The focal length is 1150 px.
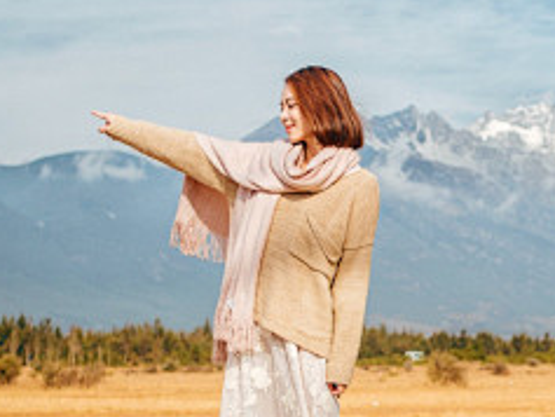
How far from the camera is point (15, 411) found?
1096 inches

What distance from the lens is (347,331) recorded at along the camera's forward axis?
5743 millimetres

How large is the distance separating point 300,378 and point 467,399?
2934 cm

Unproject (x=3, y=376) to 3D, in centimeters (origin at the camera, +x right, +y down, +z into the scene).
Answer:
(-1033, 646, 4574)

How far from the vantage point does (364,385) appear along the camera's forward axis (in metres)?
48.1

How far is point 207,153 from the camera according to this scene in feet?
19.6

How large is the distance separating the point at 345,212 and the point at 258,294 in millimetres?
608

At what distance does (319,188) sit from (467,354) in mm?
72516

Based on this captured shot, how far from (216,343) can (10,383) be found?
42.4 metres

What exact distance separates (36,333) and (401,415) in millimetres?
52646

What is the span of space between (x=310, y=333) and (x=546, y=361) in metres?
73.0

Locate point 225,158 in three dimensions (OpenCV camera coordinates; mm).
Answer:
(-250, -248, 5953)

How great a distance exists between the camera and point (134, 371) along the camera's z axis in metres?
65.6

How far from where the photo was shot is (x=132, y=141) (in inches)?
235

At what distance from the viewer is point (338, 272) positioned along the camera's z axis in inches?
234

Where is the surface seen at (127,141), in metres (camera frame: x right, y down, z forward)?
(-0.74, -0.33, 6.08)

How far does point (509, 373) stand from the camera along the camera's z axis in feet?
194

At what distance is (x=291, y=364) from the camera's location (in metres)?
5.79
